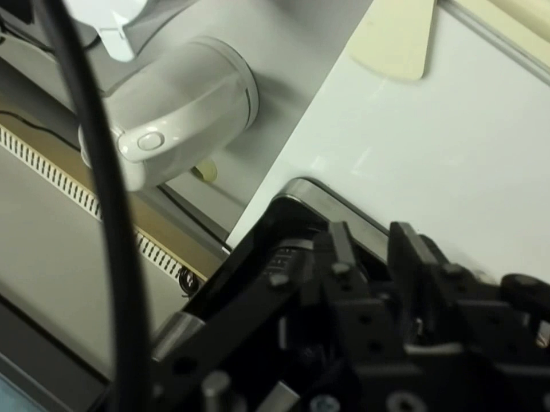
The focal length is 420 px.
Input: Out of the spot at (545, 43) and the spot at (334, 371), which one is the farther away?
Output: the spot at (545, 43)
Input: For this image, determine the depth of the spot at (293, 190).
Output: 20.6 inches
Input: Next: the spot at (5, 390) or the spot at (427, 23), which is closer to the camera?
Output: the spot at (427, 23)
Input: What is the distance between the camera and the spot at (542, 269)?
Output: 16.7 inches
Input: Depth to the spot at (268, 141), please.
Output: 29.4 inches
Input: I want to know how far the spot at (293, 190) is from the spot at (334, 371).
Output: 17.0 inches
